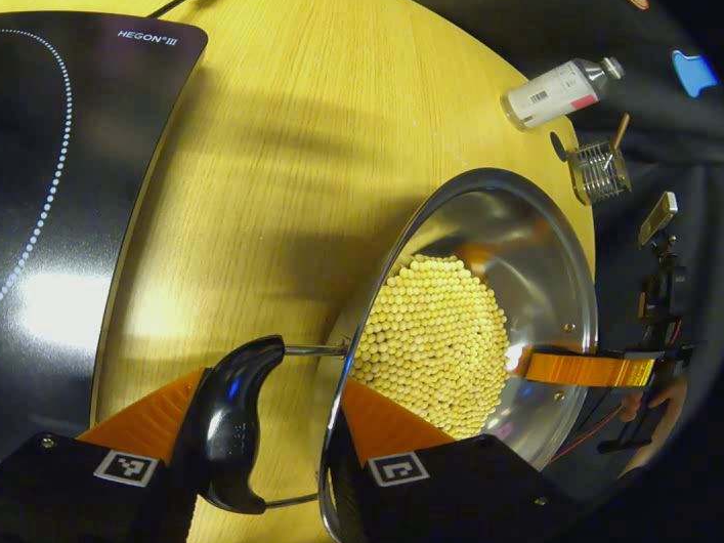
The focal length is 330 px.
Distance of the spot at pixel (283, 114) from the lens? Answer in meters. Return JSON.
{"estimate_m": 0.18}

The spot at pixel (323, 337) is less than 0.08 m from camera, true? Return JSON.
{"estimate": false}

